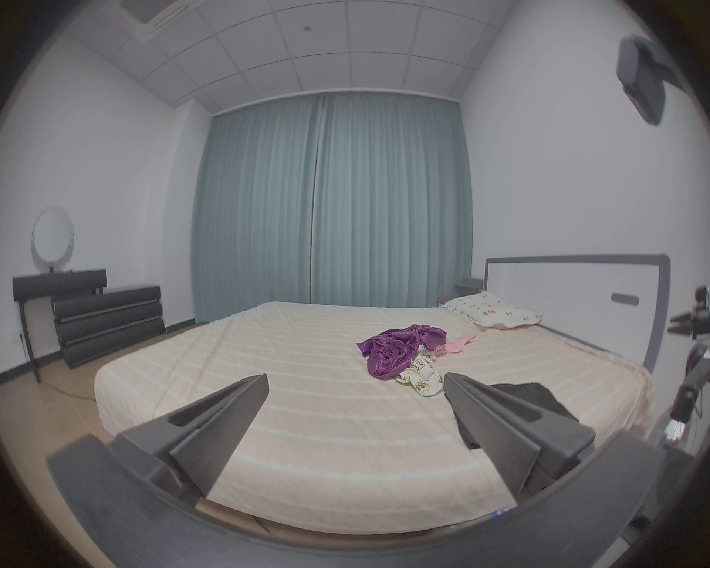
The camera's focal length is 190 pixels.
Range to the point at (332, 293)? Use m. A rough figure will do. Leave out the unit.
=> 1.95
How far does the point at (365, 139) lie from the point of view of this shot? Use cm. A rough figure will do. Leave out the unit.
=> 179
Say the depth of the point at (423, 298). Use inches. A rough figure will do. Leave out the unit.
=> 76
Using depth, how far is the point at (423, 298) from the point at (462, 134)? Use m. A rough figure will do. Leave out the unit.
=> 2.01
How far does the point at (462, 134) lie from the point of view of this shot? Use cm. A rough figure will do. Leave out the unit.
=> 172
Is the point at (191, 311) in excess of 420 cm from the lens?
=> No
